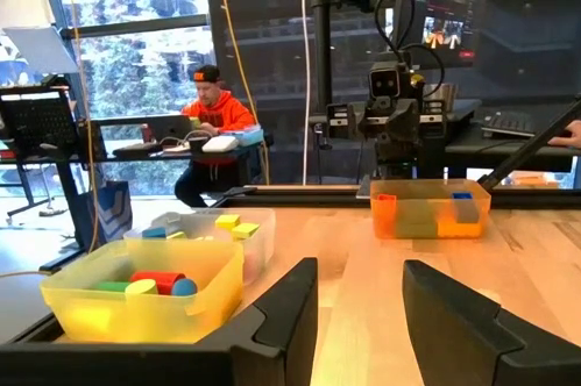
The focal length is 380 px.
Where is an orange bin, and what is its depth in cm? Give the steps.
Location: (422, 208)
Edges: (372, 208), (489, 208)
Size in pixels = 489 − 372 = 117 px
Actual size ≈ 17.9 cm
Depth = focal length × actual size / size in pixels = 380 × 17.9 / 117 = 58.1 cm
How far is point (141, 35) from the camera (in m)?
3.45
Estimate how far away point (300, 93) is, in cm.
342.0
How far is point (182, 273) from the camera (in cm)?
47.8
